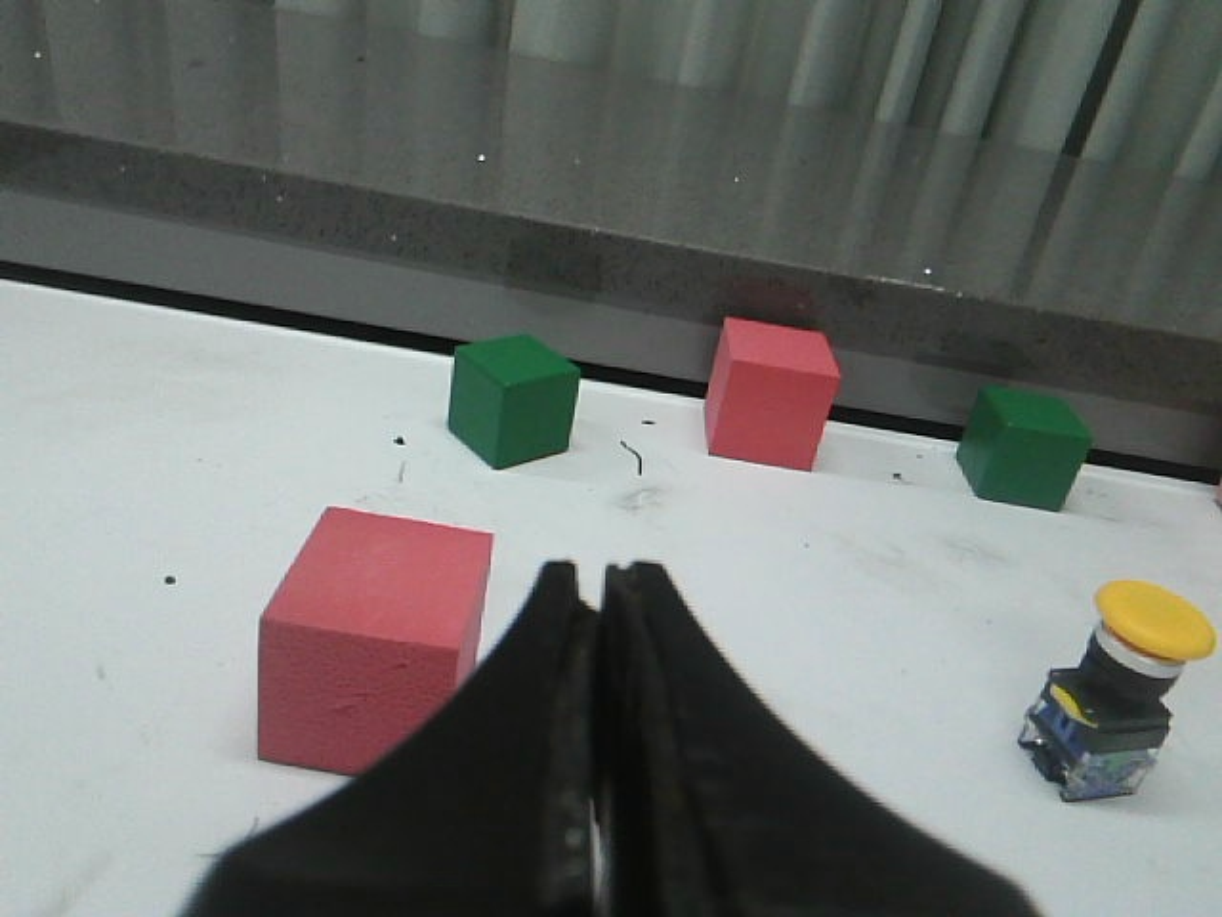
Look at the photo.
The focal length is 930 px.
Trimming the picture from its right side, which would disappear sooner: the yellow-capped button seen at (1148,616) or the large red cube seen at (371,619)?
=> The yellow-capped button
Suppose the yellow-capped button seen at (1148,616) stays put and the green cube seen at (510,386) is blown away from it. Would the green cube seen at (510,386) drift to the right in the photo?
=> No
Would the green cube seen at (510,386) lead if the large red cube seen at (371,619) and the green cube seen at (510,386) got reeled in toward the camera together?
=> No
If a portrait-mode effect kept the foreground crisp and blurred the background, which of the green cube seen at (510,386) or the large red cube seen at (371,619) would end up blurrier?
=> The green cube
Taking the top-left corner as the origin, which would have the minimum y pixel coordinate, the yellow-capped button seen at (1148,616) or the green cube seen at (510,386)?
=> The green cube
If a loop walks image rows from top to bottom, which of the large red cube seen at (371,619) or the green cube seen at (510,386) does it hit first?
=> The green cube
